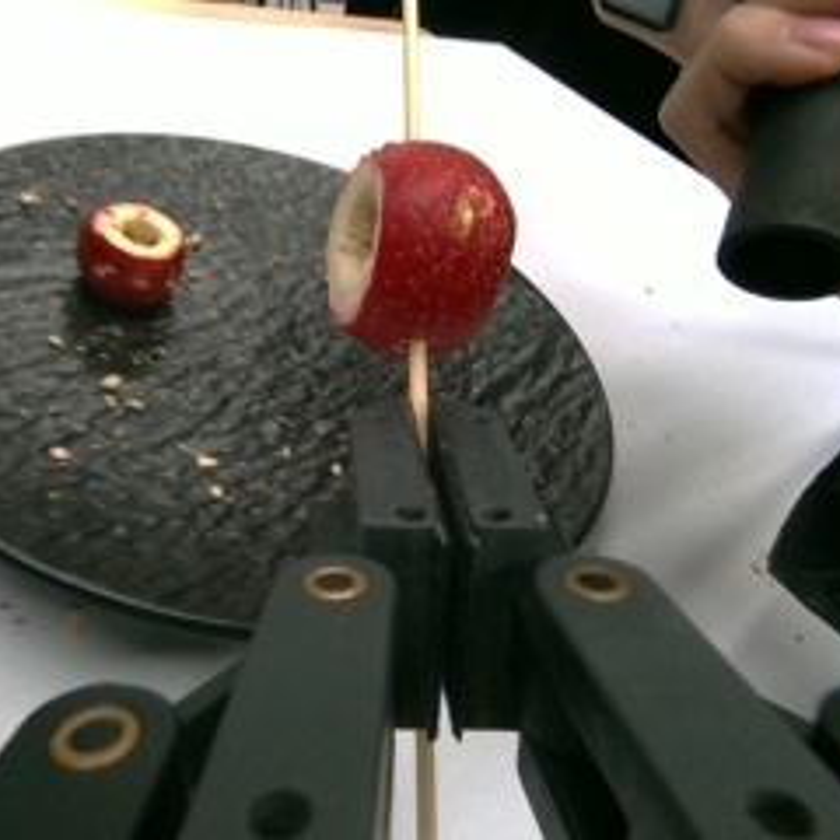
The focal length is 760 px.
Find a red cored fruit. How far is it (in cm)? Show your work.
Location: (127, 239)
Endpoints: (78, 255), (183, 255)
Size in the image = 183 - 78 = 105 px
Actual size ≈ 2.9 cm
Distance from the camera = focal length × actual size / size in the image = 760 × 2.9 / 105 = 21.0 cm
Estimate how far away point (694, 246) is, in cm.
39.9
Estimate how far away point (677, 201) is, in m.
0.44
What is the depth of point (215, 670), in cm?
15.6
